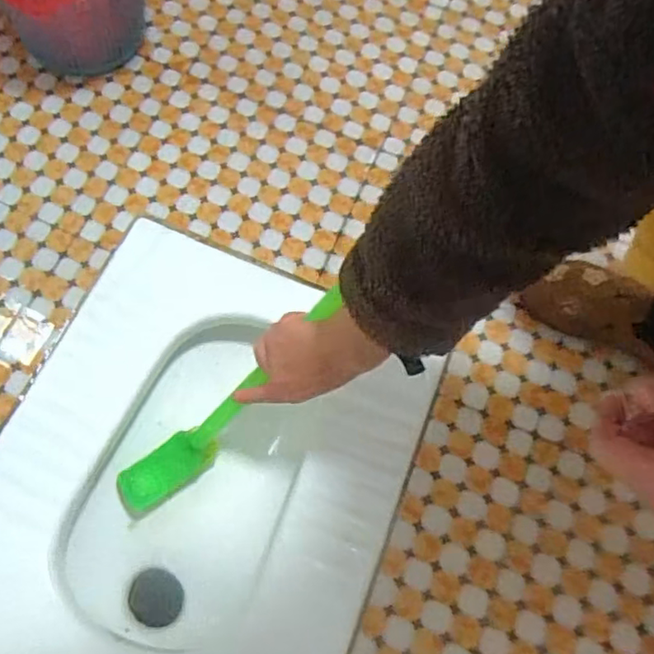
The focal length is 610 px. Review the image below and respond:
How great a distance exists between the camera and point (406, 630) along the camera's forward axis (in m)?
0.640

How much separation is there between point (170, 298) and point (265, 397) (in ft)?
0.715

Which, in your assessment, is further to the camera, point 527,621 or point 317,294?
point 317,294

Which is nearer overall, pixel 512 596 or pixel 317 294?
pixel 512 596

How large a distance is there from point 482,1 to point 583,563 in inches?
33.16

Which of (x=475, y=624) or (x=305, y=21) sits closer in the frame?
(x=475, y=624)

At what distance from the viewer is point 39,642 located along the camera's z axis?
59.5 centimetres

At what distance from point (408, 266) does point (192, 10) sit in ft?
2.356

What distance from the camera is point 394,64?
3.046ft

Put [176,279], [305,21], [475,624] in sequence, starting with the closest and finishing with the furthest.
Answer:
[475,624]
[176,279]
[305,21]

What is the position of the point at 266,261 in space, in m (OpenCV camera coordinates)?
(-0.080, -0.085, 0.783)

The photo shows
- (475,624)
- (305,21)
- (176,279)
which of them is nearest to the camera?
(475,624)

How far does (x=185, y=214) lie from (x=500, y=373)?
45.0 cm

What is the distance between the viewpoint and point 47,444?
2.250ft

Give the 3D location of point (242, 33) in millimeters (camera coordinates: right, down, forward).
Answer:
(-131, -446, 916)

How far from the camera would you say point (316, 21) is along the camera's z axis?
0.945m

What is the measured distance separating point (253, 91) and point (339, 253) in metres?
0.291

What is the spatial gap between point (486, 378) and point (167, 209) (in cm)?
46.2

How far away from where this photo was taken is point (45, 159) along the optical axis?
79.7 centimetres

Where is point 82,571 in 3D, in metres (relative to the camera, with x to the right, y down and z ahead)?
(-0.311, 0.310, 0.743)

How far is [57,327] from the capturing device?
71.9 centimetres

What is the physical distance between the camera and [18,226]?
29.76 inches

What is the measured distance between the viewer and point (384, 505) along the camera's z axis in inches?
27.06
